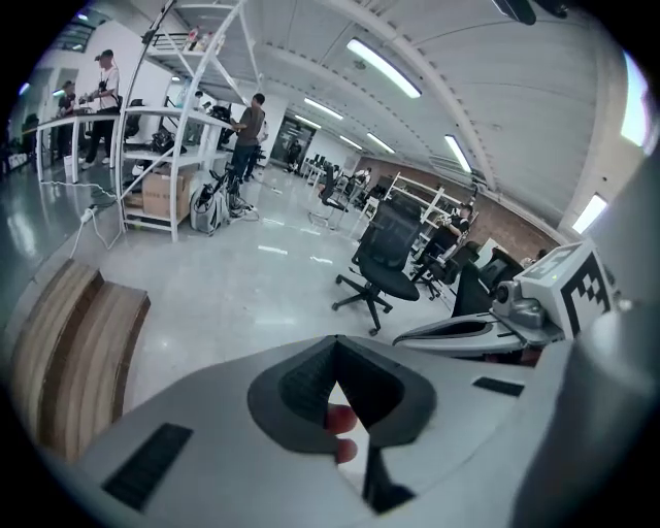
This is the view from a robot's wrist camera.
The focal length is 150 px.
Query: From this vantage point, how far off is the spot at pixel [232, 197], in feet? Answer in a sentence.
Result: The camera is 5.7 feet from the spot at pixel [232, 197].
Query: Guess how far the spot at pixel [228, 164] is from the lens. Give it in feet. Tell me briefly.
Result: 5.4 feet or so.
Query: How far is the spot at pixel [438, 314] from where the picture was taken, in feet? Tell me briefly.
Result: Estimated at 6.5 feet.
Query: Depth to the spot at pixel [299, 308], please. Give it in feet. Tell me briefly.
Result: Close to 3.7 feet.
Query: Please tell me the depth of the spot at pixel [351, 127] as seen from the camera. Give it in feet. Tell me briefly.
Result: 14.5 feet from the camera.
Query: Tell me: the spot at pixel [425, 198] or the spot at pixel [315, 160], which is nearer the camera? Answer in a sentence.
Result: It looks like the spot at pixel [425, 198] is nearer.
